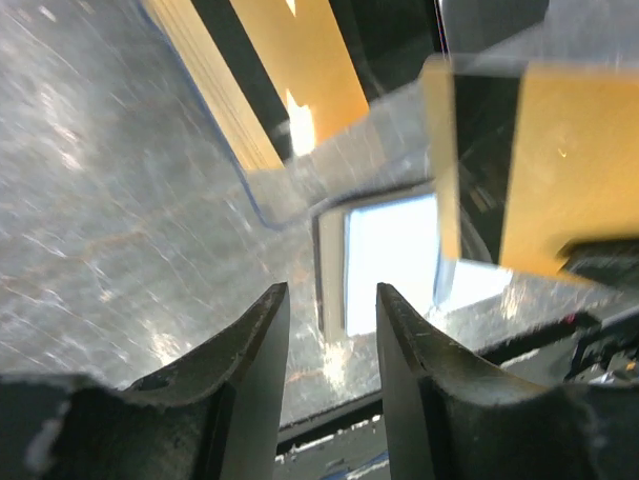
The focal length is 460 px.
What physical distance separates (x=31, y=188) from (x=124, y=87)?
60 mm

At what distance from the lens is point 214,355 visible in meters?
0.090

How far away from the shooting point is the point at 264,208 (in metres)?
0.244

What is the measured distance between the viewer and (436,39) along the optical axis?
22.4 centimetres

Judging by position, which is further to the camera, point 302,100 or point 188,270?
point 188,270

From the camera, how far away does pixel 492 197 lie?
115 millimetres

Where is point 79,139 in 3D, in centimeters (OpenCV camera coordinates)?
(-10.2, -4.3, 19.7)

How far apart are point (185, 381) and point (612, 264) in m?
0.103

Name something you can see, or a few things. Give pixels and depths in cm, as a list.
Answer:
- orange-tan card [612,162]: 9.5 cm

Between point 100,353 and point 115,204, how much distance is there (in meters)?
0.092

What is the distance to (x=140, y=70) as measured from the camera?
19.0 cm

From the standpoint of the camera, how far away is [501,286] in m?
0.348

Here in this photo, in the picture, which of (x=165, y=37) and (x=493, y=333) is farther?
(x=493, y=333)

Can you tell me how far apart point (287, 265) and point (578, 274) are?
0.172m

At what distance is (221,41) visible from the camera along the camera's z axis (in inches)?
6.93

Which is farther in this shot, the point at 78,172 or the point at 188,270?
the point at 188,270

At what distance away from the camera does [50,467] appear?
0.103ft

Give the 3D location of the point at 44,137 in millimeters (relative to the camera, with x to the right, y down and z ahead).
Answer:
(-113, -42, 192)
